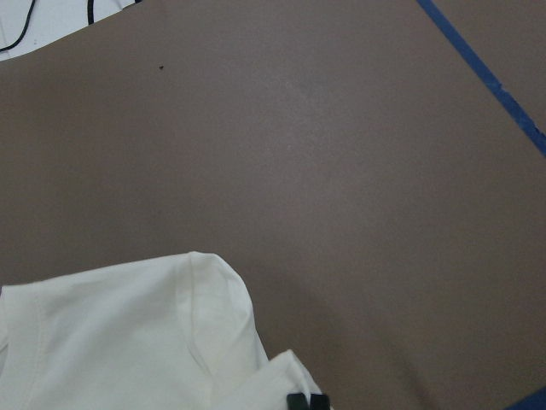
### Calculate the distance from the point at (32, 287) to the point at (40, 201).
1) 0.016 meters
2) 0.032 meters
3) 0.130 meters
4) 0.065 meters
4

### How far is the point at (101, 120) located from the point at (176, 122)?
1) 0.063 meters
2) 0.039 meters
1

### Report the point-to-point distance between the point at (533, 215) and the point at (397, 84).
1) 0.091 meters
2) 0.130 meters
2

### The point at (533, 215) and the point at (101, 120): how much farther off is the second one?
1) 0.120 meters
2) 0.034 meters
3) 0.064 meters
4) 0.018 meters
3

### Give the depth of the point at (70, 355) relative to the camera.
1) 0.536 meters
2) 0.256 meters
2

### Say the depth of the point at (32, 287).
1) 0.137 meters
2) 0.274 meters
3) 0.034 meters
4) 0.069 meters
2

